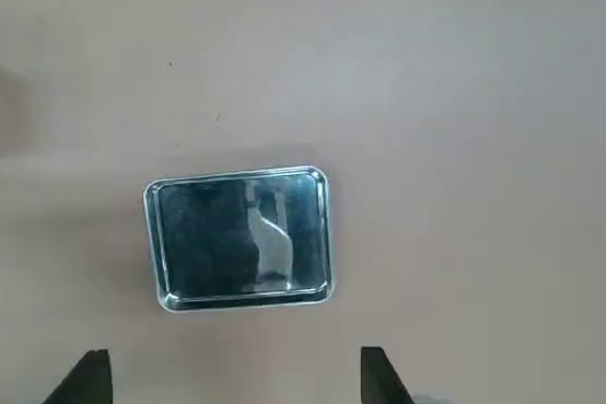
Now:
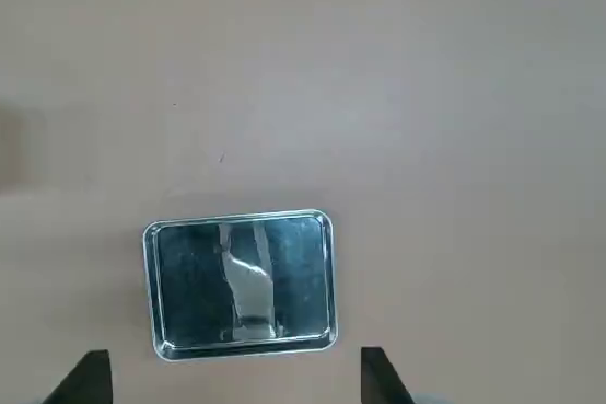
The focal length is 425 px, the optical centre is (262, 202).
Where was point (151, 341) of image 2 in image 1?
[156, 294]
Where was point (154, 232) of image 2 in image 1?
[155, 190]
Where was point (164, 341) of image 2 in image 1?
[168, 293]
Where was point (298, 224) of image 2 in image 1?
[295, 181]
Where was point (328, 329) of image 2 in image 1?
[325, 283]
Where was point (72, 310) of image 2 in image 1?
[82, 265]
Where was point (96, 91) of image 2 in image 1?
[94, 53]
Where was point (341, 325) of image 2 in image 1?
[338, 281]
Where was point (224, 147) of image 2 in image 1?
[220, 105]
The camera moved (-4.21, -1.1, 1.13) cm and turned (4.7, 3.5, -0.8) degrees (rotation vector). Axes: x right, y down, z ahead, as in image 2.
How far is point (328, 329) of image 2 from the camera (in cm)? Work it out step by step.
Match in image 1: (325, 283)
Lens distortion: small
With the camera's turn undone = (325, 283) rotated by (-4.7, -3.5, 0.8) degrees = (298, 320)
Parallax in x = 298 − 328 = -30 px
Pixels from centre = 298 − 262 = 36 px
Depth = (focal length × move right − pixels from centre × move ahead) / parallax = (425 × (-4.21) − 36 × 1.13) / (-30) = (-1789.25 − 40.68) / (-30) = -1829.93 / (-30) = 61.0 cm
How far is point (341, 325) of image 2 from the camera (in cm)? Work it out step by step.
Match in image 1: (338, 281)
Lens distortion: small
With the camera's turn undone = (338, 281) rotated by (-4.7, -3.5, 0.8) degrees = (311, 318)
Parallax in x = 311 − 341 = -30 px
Pixels from centre = 311 − 262 = 49 px
Depth = (focal length × move right − pixels from centre × move ahead) / parallax = (425 × (-4.21) − 49 × 1.13) / (-30) = (-1789.25 − 55.37) / (-30) = -1844.62 / (-30) = 61.5 cm
